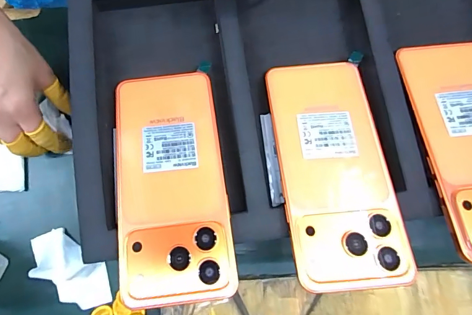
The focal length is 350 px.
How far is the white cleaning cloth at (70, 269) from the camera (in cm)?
34.9
